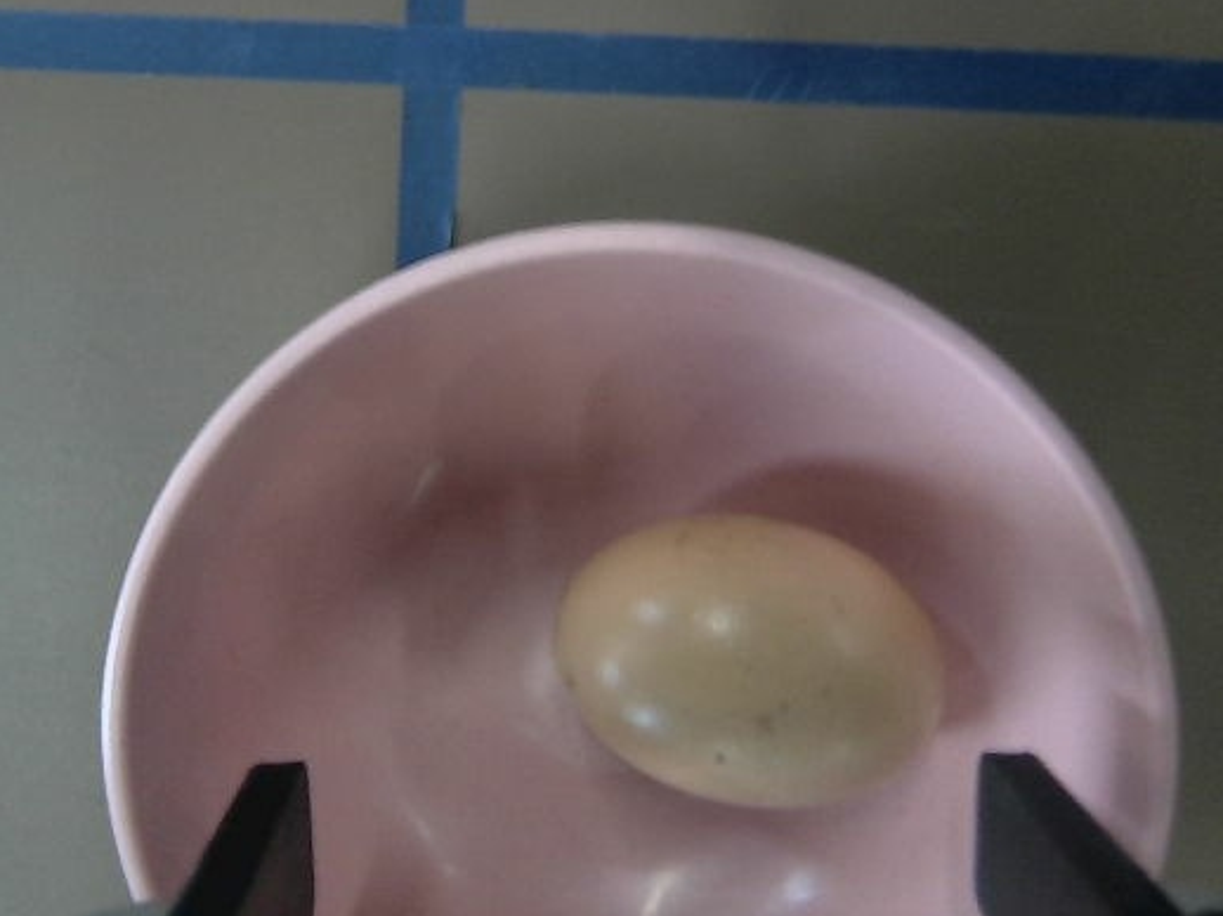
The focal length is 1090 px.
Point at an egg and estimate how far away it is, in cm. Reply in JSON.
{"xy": [744, 657], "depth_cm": 15.5}
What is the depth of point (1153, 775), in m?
0.135
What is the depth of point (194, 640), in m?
0.154
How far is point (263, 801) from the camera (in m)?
0.133
